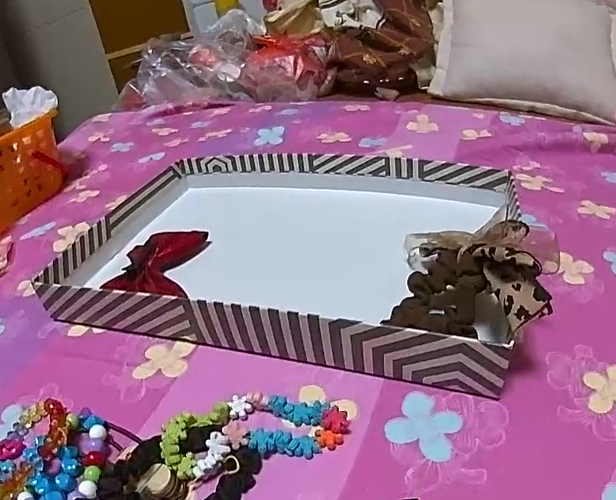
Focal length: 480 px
| farther target (point (100, 33), point (173, 313)) | point (100, 33) |
| depth at point (367, 1) (cm) | 96.3 |
| point (291, 448) depth estimate (cm) | 20.8 |
| shallower of point (167, 492) and point (171, 191) | point (167, 492) |
| Distance (point (160, 101), point (100, 33)) (cm) | 71.7 |
| lens-to-point (160, 101) distance (cm) | 92.8 |
